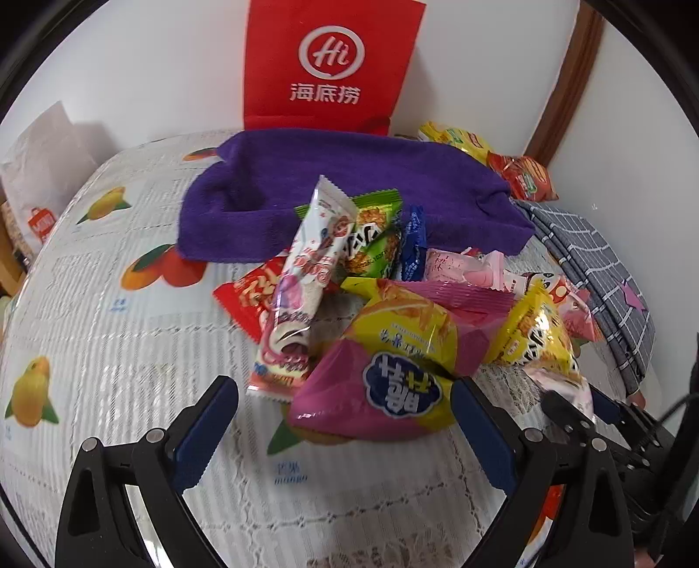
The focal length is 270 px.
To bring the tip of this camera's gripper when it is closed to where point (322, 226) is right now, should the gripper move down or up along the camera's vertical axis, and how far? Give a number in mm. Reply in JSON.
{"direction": "up", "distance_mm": 75}

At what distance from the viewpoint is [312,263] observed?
141 mm

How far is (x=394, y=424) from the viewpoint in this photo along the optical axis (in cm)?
12.5

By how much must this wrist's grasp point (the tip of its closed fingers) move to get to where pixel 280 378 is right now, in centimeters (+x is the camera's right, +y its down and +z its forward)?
(-3.5, 0.5, 0.8)

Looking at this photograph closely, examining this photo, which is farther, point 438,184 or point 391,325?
point 438,184

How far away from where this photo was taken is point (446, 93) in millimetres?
394

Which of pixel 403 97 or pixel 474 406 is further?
pixel 403 97

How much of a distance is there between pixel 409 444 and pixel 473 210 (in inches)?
11.65

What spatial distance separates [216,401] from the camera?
0.088 m

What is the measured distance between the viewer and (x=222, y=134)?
0.359 metres

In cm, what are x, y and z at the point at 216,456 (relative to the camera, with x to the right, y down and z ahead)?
(-6.7, 8.0, 11.3)

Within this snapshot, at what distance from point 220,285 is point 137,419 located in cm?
11.0

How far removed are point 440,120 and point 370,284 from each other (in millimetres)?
525

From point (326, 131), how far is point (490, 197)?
23.8cm

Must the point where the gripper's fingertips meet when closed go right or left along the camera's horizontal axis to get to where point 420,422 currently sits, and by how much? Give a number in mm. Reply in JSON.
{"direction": "right", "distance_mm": 39}

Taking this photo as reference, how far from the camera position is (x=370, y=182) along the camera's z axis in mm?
296

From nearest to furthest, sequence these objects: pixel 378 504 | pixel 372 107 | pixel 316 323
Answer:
pixel 378 504
pixel 316 323
pixel 372 107

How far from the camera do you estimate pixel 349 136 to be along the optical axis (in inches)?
12.64

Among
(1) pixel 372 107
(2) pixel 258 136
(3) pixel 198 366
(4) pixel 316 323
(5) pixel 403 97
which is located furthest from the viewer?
(5) pixel 403 97

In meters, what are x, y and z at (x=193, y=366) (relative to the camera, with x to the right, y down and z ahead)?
(-0.092, 0.038, 0.141)

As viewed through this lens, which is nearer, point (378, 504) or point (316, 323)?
point (378, 504)

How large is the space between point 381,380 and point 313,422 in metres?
0.043

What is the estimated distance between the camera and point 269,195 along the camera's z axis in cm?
24.9

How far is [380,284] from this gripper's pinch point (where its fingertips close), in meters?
0.049

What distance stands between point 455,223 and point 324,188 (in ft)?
0.462

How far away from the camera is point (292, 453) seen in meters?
0.122

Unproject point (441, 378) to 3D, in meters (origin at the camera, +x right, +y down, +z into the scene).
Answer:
(0.045, 0.035, 0.116)
